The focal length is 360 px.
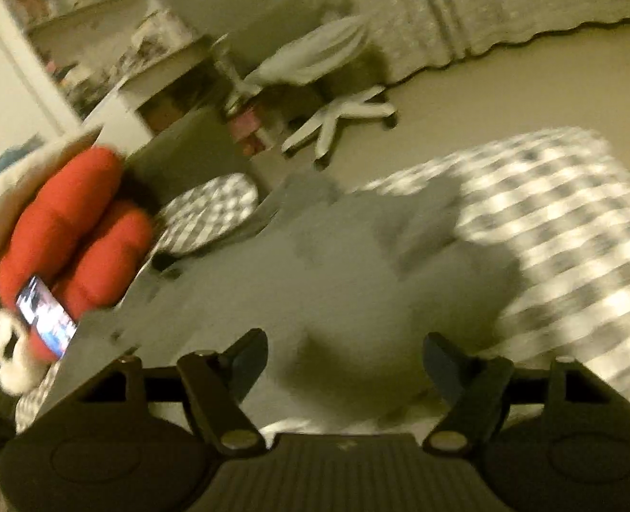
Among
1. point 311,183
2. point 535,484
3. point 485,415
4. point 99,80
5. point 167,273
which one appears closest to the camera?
point 535,484

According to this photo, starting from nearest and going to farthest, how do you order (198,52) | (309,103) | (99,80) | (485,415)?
(485,415)
(99,80)
(198,52)
(309,103)

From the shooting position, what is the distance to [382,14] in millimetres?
1330

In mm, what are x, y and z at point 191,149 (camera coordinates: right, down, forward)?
(-231, -194, 608)

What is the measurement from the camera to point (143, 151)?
0.626m

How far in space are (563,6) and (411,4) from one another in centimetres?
74.0

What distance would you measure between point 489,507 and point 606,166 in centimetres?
30.0

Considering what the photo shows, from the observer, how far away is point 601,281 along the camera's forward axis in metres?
0.157

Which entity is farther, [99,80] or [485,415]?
[99,80]

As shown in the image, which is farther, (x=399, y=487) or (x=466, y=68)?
(x=466, y=68)

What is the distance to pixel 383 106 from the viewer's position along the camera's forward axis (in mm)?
1278

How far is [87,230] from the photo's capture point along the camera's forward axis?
50.9 centimetres

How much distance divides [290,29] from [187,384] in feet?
5.189

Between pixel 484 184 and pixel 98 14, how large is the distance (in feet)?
6.390

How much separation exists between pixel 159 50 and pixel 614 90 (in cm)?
198.8

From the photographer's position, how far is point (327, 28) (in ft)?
3.643

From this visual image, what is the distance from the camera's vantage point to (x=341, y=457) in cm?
5.3

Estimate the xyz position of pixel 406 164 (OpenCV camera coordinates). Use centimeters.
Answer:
(28.6, -29.1, 107.3)

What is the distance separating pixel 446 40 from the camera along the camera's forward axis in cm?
134.6

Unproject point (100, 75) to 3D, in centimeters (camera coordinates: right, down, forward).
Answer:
(-95.8, -77.3, 119.8)

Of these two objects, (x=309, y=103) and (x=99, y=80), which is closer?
(x=99, y=80)

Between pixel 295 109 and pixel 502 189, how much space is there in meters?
1.657

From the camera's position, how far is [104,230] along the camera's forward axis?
53.4 cm
